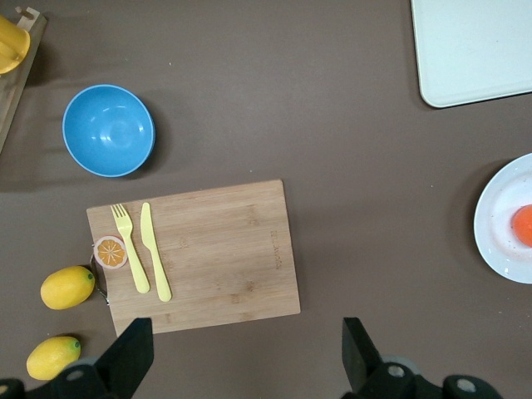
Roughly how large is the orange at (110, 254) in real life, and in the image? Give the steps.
True size ≈ 5.5 cm
Edge pixels: (110, 236), (110, 268)
Size in the image = 268 - 236 = 32 px
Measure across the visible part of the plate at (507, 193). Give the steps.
True size ≈ 18.2 cm
Edge pixels: (502, 168), (502, 275)
Size in the image = 275 - 168 = 107 px
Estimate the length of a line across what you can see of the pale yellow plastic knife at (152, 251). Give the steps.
True size ≈ 16.8 cm
Edge pixels: (142, 206), (165, 301)
Size in the image = sqrt((165 - 142)^2 + (301 - 206)^2) = 98 px
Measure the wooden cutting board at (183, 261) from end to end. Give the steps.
True size ≈ 32.3 cm
Edge pixels: (104, 273), (291, 246)
Size in the image = sqrt((291 - 104)^2 + (273 - 246)^2) = 189 px
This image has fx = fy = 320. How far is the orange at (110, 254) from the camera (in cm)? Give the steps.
Depth = focal length * true size / size in the image = 320 * 5.5 / 32 = 55.0 cm
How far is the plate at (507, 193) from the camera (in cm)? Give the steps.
Depth = focal length * true size / size in the image = 320 * 18.2 / 107 = 54.4 cm
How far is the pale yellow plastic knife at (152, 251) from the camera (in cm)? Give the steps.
Depth = focal length * true size / size in the image = 320 * 16.8 / 98 = 54.9 cm
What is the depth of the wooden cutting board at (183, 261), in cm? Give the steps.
Depth = focal length * true size / size in the image = 320 * 32.3 / 189 = 54.7 cm
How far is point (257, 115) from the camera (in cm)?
52.5
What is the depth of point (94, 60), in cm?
50.9
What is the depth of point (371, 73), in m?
0.52
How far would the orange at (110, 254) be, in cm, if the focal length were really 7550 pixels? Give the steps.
Depth = focal length * true size / size in the image = 7550 * 5.5 / 32 = 1297.7 cm
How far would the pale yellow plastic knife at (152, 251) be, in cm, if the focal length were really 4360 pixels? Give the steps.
Depth = focal length * true size / size in the image = 4360 * 16.8 / 98 = 747.4 cm
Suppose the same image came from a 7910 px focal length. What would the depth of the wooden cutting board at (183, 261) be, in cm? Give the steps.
Depth = focal length * true size / size in the image = 7910 * 32.3 / 189 = 1351.8 cm
